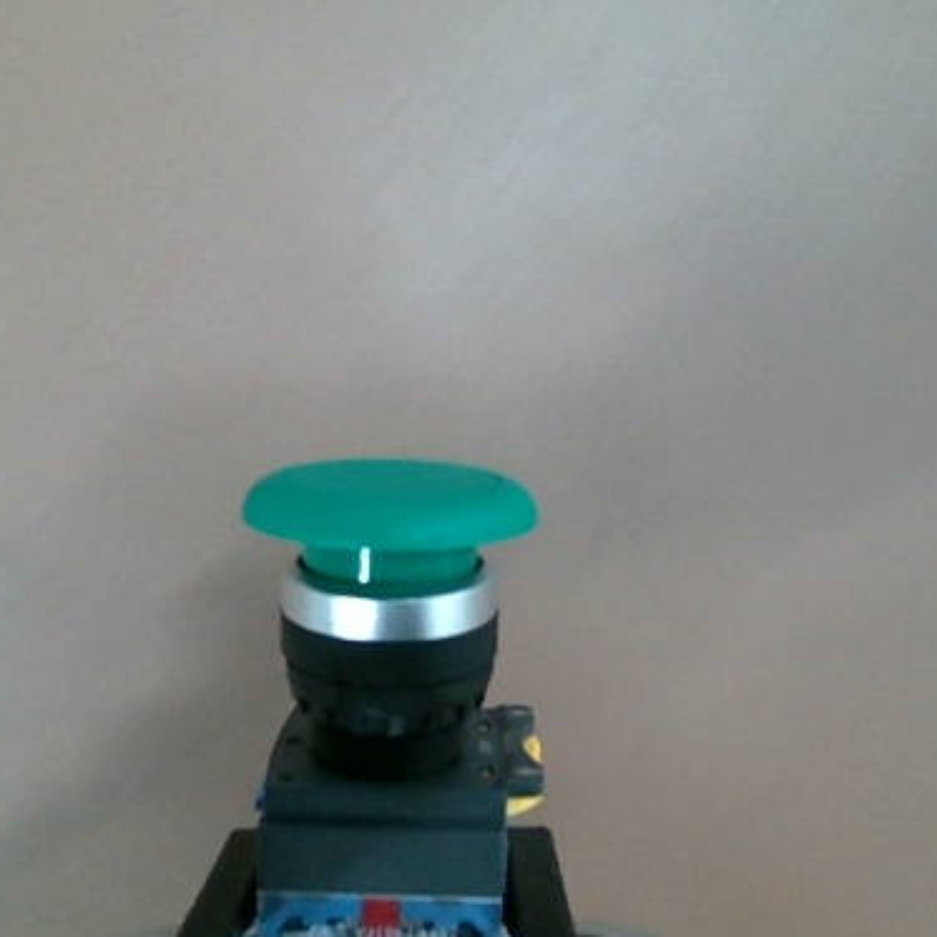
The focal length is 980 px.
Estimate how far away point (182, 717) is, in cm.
26.8
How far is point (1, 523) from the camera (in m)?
0.26
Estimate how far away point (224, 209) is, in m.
0.24
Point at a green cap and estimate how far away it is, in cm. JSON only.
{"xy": [390, 513], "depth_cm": 12.9}
